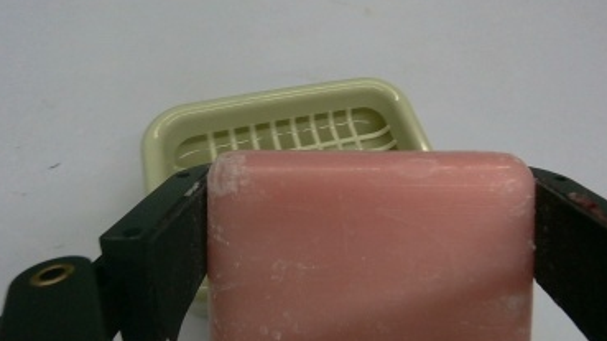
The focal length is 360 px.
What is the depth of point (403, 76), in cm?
22.5
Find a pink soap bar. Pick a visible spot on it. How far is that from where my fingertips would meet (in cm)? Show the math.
Where the fingertips would meet: pixel (359, 187), depth: about 11.4 cm
Pink soap bar: pixel (370, 242), depth: about 7.4 cm
Forward = object depth - fingertip depth = 7.4 - 11.4 = -4.0 cm
Right of the fingertips: about -0.1 cm
Down from the fingertips: about 0.9 cm
Total distance = sqrt(forward^2 + right^2 + down^2) = sqrt((-4.0)^2 + (-0.1)^2 + 0.9^2) = 4.1 cm
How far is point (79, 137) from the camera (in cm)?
17.5
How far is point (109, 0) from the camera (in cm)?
21.9
